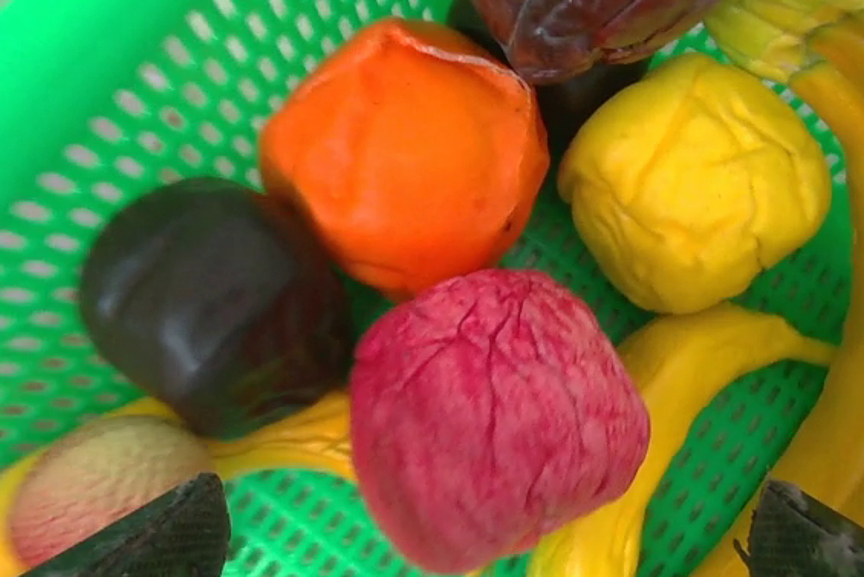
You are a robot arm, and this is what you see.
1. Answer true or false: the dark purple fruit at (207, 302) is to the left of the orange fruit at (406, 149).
true
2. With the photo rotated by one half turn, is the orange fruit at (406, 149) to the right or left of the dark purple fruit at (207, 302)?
left
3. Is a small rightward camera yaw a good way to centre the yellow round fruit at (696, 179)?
yes
